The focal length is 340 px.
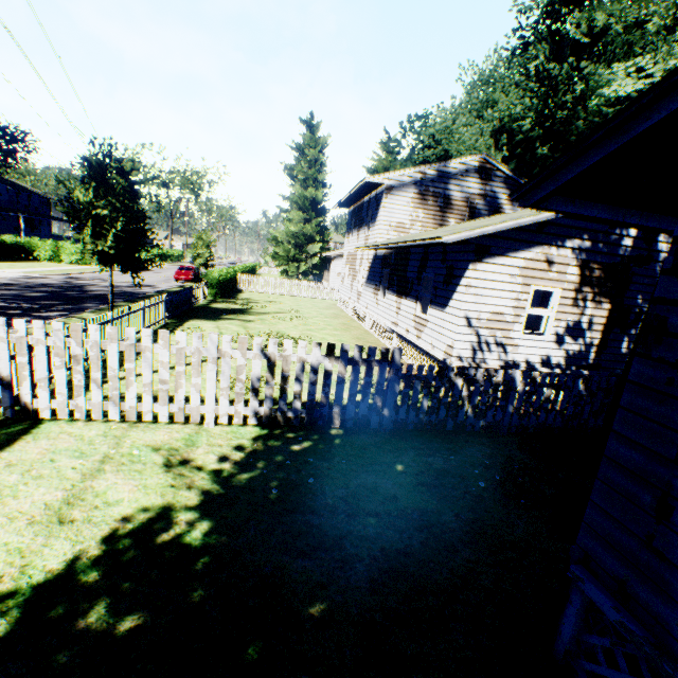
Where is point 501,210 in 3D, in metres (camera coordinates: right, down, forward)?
(9.46, -7.49, 19.72)

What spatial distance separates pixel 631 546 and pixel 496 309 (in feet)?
26.4

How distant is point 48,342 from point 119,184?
10.2 metres

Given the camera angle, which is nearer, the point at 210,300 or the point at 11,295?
the point at 11,295

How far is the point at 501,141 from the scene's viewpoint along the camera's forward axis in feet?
99.8

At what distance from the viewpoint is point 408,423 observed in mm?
7680

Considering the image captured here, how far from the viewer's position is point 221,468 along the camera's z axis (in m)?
5.64

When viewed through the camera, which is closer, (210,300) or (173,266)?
(210,300)

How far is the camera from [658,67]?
21.6 m

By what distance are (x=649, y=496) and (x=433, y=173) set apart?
19.2 meters

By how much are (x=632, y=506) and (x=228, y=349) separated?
6.07 metres

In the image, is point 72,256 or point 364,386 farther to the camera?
point 72,256

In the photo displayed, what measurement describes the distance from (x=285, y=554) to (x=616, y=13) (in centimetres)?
3945

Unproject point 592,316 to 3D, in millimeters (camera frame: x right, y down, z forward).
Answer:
(7970, -715, 10648)

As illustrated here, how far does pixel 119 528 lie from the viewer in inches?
167

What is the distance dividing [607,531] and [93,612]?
189 inches

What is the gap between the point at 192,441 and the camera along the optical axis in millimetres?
6340

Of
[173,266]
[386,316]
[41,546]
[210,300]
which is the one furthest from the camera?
[173,266]

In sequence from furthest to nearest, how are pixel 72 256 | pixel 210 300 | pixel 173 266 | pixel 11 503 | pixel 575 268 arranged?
pixel 173 266, pixel 72 256, pixel 210 300, pixel 575 268, pixel 11 503

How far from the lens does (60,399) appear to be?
20.7 feet

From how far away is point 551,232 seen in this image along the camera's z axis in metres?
9.76

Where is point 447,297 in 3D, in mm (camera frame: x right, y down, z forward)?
(3418, -1317, 10672)

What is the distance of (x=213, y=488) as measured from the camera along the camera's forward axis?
514 cm
